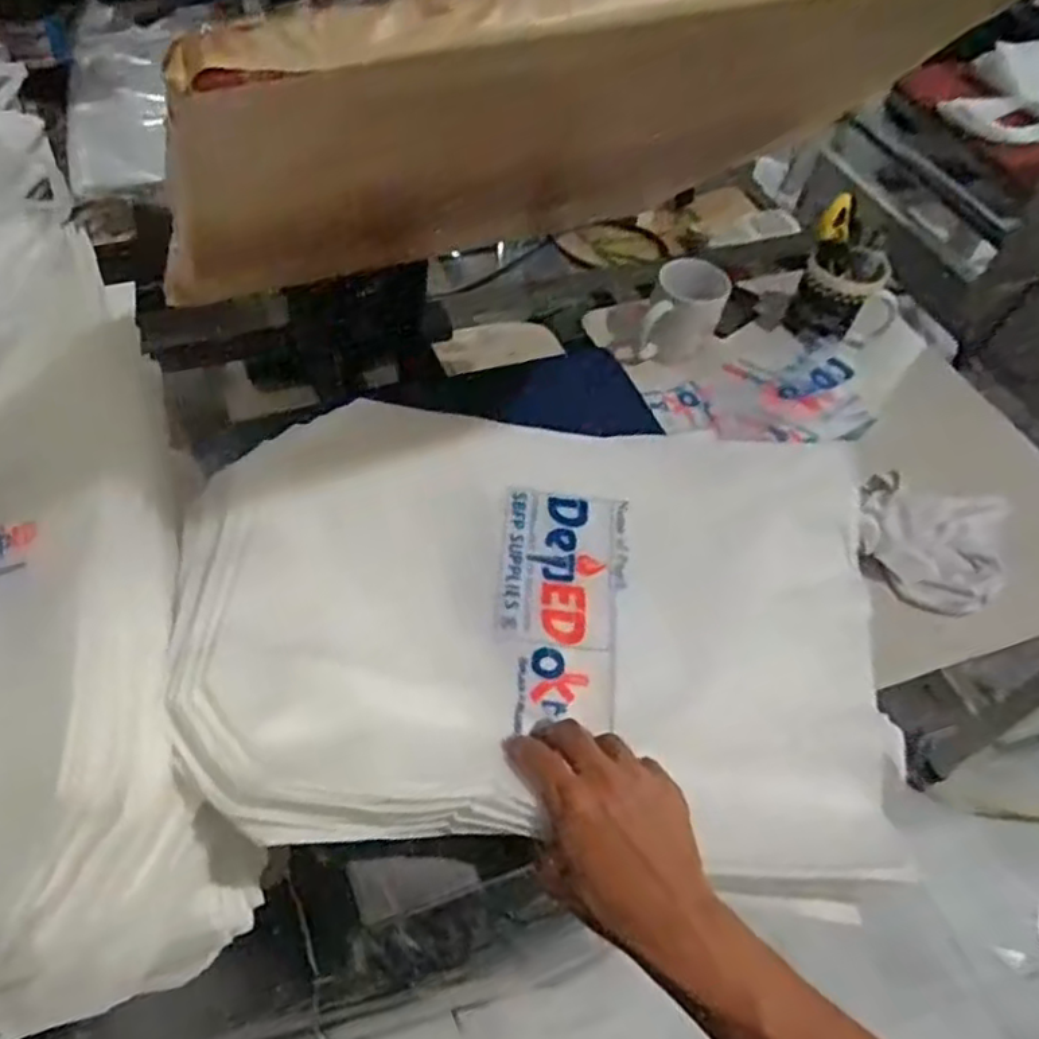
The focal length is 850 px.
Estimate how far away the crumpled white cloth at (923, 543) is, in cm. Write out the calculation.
Opposite edges: (856, 545), (1005, 545)
Real span ≈ 14.5 cm
Span in pixels = 1005 - 856 = 149 px
Depth = focal length * real span / span in pixels = 850 * 14.5 / 149 = 82.7 cm
